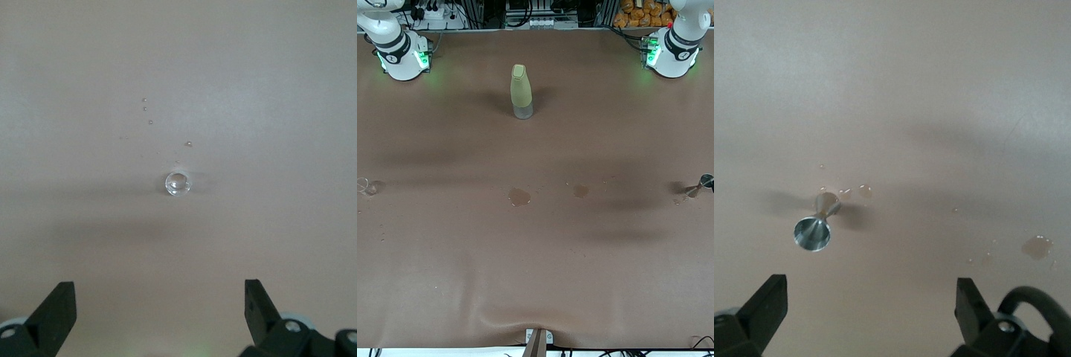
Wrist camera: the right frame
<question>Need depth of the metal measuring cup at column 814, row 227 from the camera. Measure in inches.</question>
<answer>15.2 inches.</answer>
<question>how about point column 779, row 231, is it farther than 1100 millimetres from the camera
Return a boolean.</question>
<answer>False</answer>
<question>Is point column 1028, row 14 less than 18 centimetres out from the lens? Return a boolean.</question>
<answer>False</answer>
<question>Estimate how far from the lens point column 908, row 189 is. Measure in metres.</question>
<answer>0.480 metres.</answer>
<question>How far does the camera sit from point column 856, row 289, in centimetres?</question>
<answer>52.6 centimetres.</answer>
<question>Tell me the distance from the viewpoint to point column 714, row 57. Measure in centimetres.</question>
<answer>41.5 centimetres.</answer>
